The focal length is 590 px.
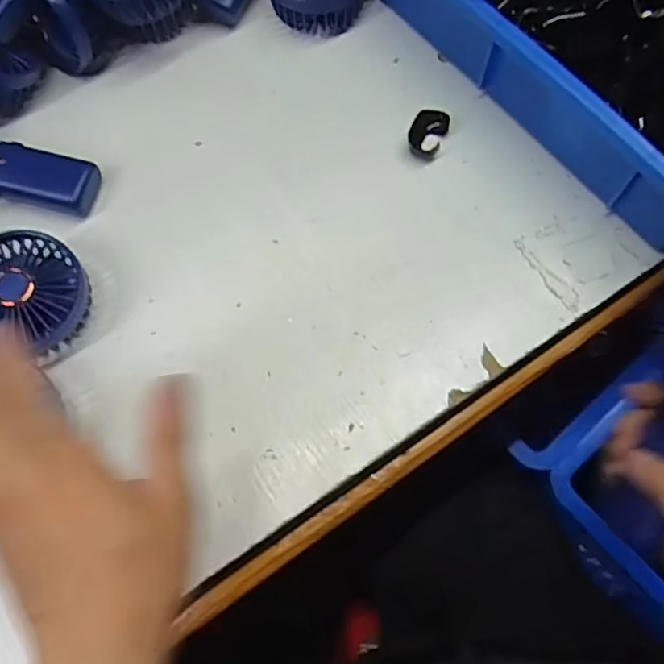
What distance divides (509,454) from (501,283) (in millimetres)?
223

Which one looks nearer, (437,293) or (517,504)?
(437,293)

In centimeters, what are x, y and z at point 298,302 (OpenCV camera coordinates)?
(-2.5, -2.2, 44.8)

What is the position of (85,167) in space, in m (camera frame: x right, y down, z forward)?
(-0.196, -0.131, 0.471)

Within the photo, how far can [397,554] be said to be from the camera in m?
0.568

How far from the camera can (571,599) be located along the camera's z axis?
0.519 metres

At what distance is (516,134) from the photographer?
0.503 metres

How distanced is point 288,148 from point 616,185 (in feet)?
0.855

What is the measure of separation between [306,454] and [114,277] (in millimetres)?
201

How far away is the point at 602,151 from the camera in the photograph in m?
0.437

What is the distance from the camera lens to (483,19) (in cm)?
45.2

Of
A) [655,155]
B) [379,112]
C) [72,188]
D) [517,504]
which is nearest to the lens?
[655,155]

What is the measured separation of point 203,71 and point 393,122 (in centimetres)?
18.1

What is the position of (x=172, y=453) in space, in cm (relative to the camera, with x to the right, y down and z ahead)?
(-7.3, 5.6, 27.3)

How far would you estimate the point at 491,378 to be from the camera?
427mm

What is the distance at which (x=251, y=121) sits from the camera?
517 mm

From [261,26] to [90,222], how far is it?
9.80 inches

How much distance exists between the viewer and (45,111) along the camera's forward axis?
517 mm

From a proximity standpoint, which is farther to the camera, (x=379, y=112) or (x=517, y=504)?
(x=517, y=504)

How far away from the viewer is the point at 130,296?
45.2 cm

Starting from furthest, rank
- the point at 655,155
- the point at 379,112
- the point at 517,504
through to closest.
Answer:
the point at 517,504, the point at 379,112, the point at 655,155

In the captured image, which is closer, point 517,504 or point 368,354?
point 368,354

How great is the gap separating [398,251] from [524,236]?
0.333ft
